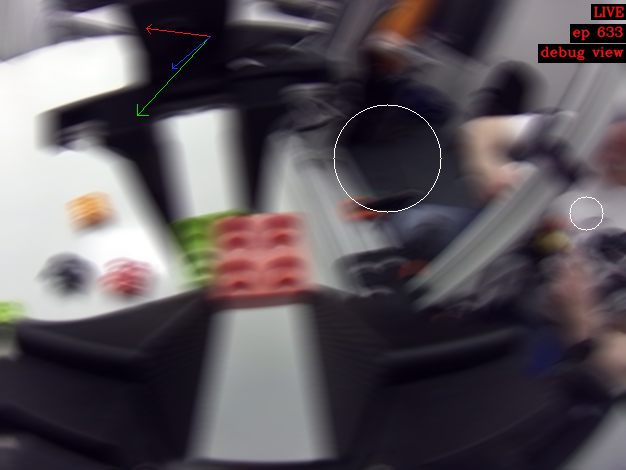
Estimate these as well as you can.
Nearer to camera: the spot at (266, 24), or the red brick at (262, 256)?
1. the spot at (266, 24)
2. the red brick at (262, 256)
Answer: 2. the red brick at (262, 256)
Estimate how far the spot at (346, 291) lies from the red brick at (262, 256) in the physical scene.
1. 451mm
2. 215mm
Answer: 2. 215mm
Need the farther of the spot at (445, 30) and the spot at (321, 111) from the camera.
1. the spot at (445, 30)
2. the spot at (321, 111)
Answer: 1. the spot at (445, 30)
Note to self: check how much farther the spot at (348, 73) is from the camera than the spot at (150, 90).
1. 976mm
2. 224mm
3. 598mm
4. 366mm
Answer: 2. 224mm
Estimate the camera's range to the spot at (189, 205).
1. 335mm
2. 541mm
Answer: 1. 335mm
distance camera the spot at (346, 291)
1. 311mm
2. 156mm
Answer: 1. 311mm
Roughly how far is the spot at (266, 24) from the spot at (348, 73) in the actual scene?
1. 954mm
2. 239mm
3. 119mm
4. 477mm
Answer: 1. 954mm
